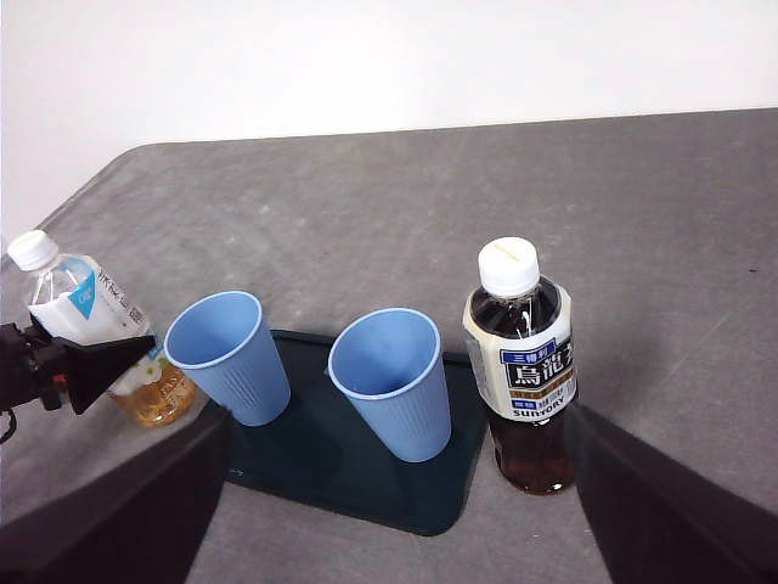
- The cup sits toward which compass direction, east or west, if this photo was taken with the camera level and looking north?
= west
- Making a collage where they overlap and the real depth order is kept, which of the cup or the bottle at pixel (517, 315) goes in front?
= the bottle
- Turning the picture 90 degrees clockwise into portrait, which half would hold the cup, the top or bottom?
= top
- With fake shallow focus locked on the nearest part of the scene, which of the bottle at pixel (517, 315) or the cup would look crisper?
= the bottle
